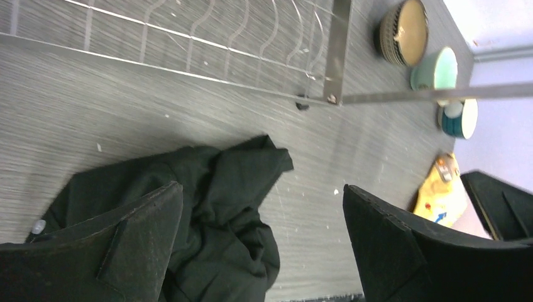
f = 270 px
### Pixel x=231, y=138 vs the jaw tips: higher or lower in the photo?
Higher.

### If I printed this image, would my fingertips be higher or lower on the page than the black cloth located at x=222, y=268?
Higher.

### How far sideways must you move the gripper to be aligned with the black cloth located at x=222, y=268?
34 millimetres to the left.

